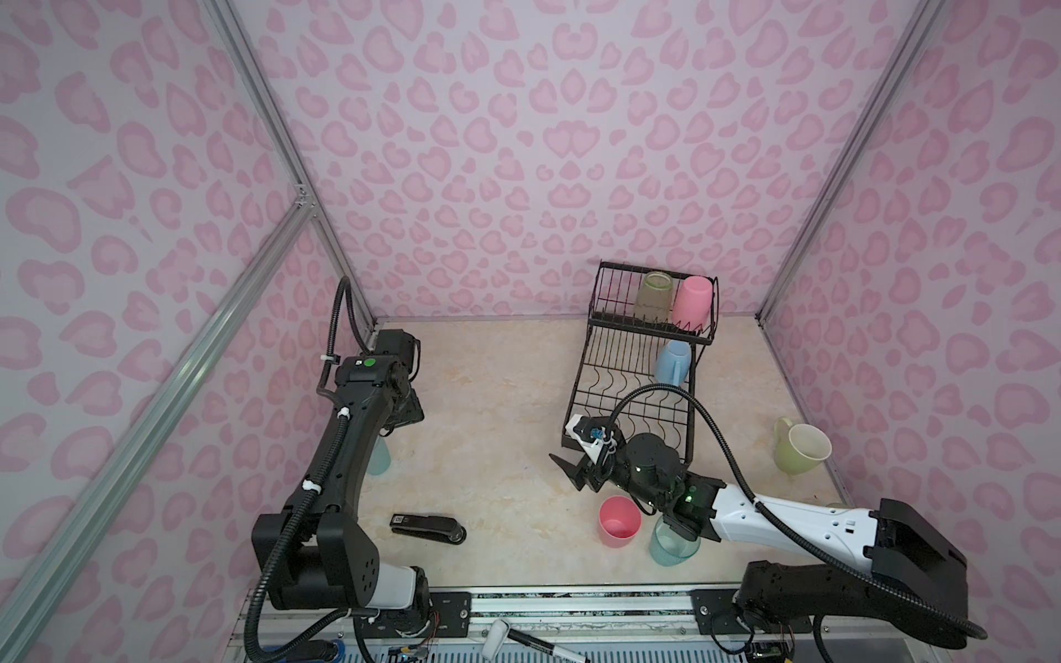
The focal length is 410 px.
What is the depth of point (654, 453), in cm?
58.3
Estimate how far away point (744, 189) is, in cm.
96.9
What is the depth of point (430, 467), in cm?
93.6
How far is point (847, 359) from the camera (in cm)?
95.4
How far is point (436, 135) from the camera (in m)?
0.878
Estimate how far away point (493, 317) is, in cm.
125.3
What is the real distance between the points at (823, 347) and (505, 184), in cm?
87.4
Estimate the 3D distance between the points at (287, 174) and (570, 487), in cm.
91.0
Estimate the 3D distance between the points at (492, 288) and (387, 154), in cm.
42.0
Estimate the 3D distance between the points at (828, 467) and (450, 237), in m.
1.078
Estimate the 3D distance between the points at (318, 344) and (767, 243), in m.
1.172
